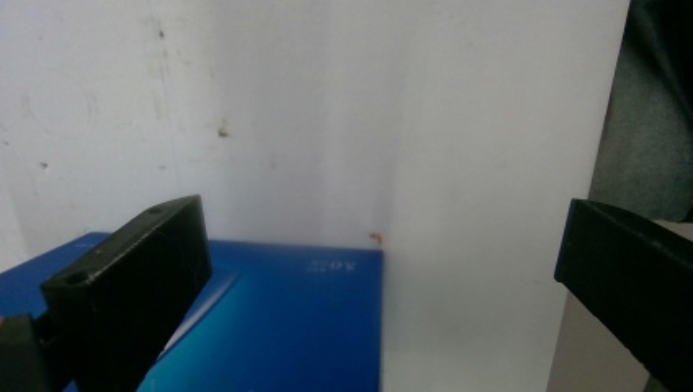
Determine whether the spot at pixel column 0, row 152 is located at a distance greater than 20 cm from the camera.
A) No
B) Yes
B
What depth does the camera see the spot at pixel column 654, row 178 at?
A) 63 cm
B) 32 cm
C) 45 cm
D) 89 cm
B
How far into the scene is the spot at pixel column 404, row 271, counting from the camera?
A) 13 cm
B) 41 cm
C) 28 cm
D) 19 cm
C
